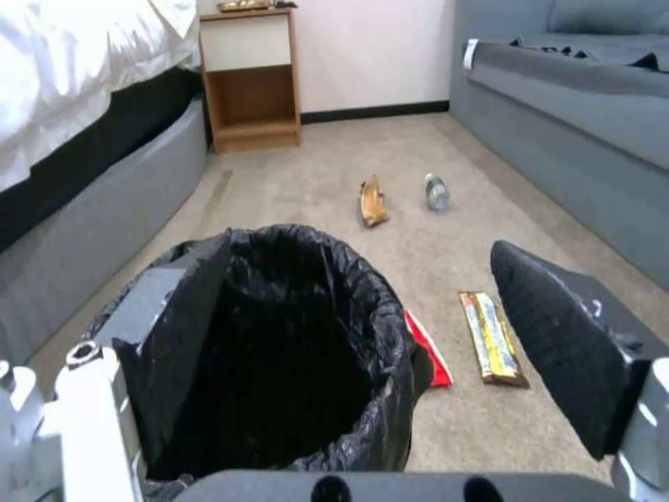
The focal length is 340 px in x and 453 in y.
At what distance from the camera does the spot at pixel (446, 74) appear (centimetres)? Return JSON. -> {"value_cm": 182.4}
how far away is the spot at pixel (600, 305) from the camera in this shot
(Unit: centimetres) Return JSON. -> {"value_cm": 9.2}
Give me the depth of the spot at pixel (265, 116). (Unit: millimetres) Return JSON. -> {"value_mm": 1711}
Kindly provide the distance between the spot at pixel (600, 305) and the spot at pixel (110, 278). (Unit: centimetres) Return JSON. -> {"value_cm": 99.1}
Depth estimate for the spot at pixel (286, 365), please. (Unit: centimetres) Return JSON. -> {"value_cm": 39.9}
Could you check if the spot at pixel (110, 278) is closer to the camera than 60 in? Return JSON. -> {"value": true}
